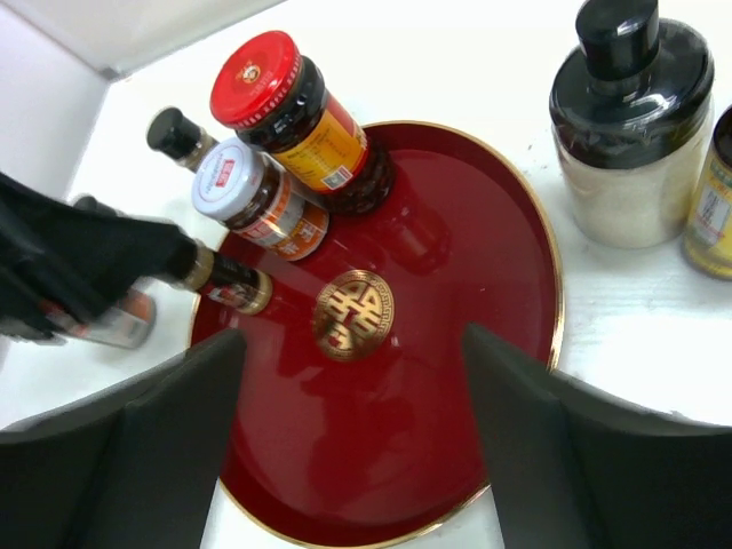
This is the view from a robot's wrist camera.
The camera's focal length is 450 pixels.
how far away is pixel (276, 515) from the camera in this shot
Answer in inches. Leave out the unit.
11.6

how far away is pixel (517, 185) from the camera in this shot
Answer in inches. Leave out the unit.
11.1

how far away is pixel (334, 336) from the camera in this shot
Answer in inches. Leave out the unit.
13.2

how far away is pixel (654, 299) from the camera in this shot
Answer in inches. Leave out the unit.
9.5

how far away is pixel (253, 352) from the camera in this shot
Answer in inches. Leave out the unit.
14.7

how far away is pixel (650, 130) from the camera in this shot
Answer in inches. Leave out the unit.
6.6

